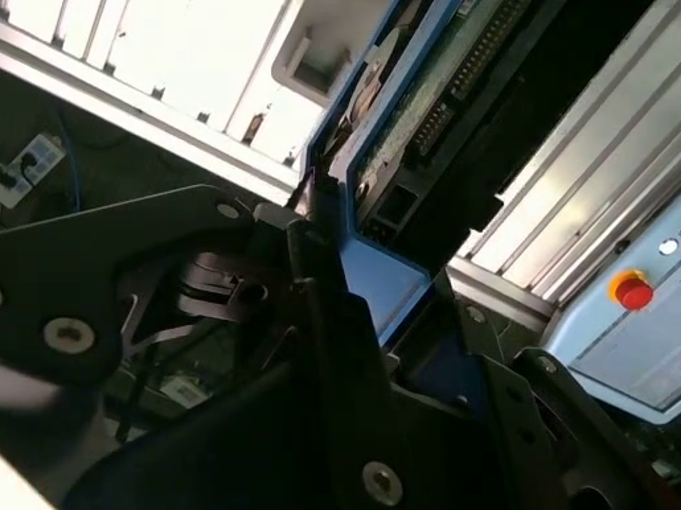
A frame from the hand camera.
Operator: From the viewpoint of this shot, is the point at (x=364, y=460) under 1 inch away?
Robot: no
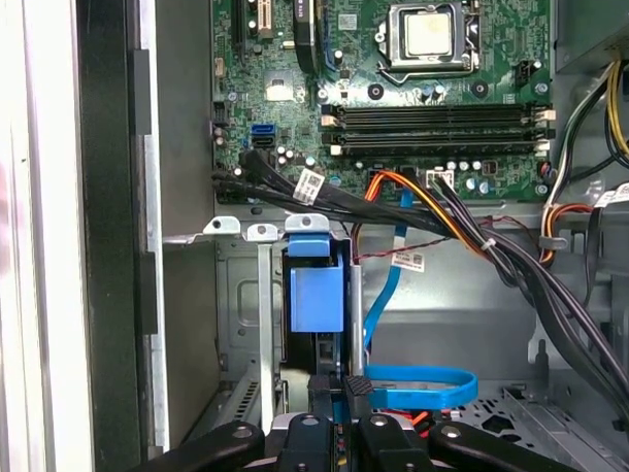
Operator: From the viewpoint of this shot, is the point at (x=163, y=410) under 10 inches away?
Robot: yes
